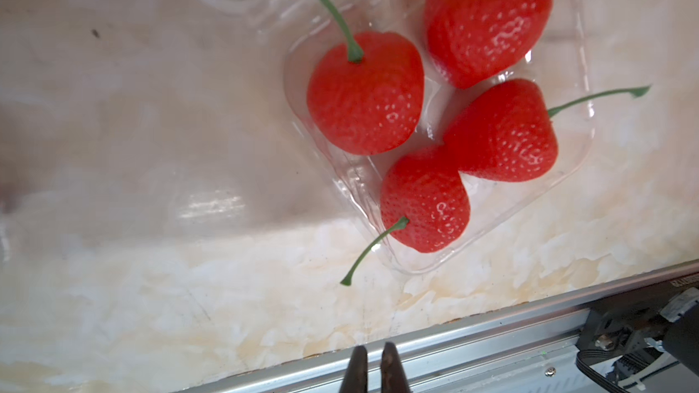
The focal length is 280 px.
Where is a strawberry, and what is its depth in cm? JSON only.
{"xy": [487, 5], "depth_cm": 8.5}
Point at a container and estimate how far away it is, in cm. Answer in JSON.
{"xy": [381, 0], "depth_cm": 10.2}
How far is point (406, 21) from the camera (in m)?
0.11
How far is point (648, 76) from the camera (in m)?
0.15
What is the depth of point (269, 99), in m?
0.11
